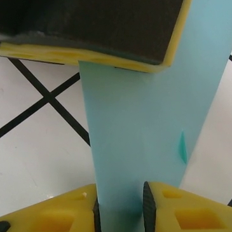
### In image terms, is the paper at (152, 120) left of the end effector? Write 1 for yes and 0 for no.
0

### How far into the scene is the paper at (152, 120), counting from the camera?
~12.8 cm.

